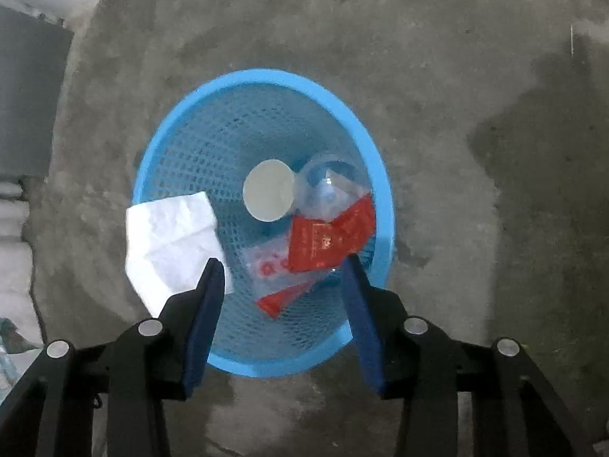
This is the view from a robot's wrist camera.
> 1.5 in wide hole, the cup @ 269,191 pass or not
no
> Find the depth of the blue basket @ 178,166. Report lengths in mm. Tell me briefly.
From the viewpoint of this photo, the blue basket @ 178,166 is 332 mm away.
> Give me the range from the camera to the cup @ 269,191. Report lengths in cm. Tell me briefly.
Along the camera's viewing axis, the cup @ 269,191 is 38.7 cm out.
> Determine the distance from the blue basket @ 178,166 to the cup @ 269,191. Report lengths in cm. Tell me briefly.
The real-world distance between the blue basket @ 178,166 and the cup @ 269,191 is approximately 11.2 cm.
